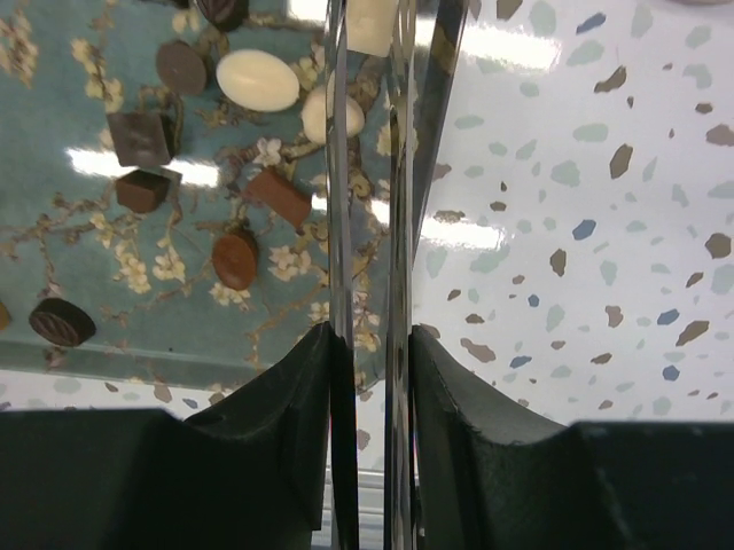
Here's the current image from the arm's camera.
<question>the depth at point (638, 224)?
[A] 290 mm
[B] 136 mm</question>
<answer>A</answer>
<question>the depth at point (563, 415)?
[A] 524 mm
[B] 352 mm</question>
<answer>B</answer>
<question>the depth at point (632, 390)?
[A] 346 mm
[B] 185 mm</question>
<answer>A</answer>
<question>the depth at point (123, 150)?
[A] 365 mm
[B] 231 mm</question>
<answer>B</answer>
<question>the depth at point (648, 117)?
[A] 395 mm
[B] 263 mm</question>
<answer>B</answer>
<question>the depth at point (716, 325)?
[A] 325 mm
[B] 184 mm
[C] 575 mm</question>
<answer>A</answer>
